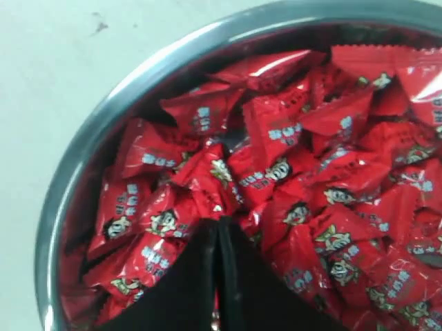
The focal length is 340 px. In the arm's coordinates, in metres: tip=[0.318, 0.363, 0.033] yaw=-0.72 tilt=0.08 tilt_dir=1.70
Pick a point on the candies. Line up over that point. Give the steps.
Candies: pixel (311, 138)
Where the gripper would land: (219, 218)
Offset right in the picture ≈ 0.035 m
Offset up in the picture ≈ 0.031 m
Picture right, in the arm's axes = (cos(yaw), sin(yaw)) = (cos(-0.72), sin(-0.72)) = (0.752, -0.659)
Picture up, in the arm's axes = (-sin(yaw), cos(yaw)) = (0.659, 0.752)
Move = offset right × picture right + offset up × picture up = 0.035 × (0.752, -0.659) + 0.031 × (0.659, 0.752) = (0.047, 0.000) m
New position = tip + move = (0.318, 0.363) + (0.047, 0.000) = (0.365, 0.363) m
Length of the move = √(0.047² + 0.000²) = 0.047 m
Lined up to begin with (within 0.02 m)? 0.047 ≥ 0.02, so no
